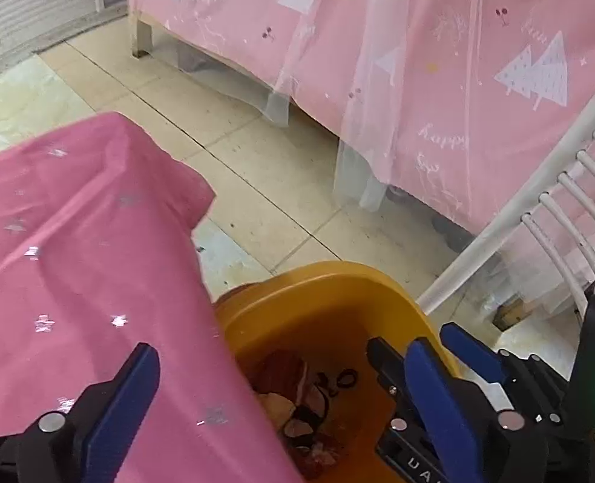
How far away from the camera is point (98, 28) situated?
1672 mm

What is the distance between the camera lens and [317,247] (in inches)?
44.73

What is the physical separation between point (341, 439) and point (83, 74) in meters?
1.788

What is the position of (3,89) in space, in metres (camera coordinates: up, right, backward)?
(0.772, -1.439, -1.297)

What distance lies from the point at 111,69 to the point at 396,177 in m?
1.387

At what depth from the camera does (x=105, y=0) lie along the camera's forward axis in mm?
1632

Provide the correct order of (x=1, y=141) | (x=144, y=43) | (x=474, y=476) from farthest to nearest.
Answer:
(x=144, y=43) > (x=1, y=141) > (x=474, y=476)

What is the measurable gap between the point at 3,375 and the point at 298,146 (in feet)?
4.263

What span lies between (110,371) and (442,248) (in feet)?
4.038

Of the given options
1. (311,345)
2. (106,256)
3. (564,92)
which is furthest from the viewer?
(564,92)

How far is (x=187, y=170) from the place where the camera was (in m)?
0.347

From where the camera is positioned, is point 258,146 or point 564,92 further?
point 258,146

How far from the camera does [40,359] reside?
0.477 feet

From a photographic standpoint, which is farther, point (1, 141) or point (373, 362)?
point (1, 141)

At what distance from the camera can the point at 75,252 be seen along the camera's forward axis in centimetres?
18.0

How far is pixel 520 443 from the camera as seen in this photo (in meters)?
0.062

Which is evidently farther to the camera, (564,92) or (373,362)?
(564,92)

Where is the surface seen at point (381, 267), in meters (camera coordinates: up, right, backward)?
(-0.082, 0.264, -1.142)

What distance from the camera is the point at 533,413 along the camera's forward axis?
0.508 feet

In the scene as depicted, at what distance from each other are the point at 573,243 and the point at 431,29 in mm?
638

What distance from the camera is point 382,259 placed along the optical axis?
1156 millimetres

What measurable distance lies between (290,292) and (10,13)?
2080mm

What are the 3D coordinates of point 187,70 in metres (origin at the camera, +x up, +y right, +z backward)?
(0.773, -0.484, -1.495)
